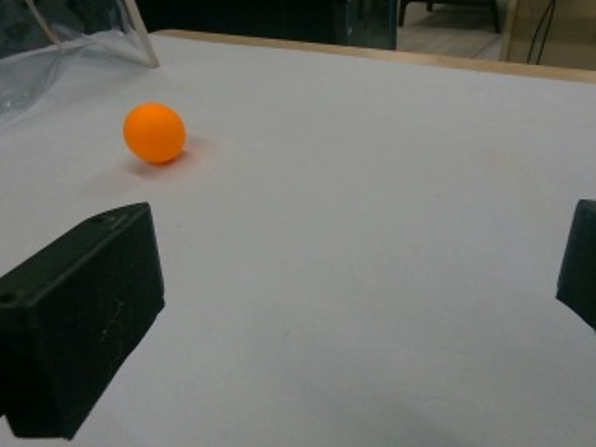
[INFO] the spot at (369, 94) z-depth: 35.8 cm
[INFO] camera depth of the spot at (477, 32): 258.9 cm
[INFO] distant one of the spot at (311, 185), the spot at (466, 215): the spot at (311, 185)
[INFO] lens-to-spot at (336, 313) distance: 17.0 cm
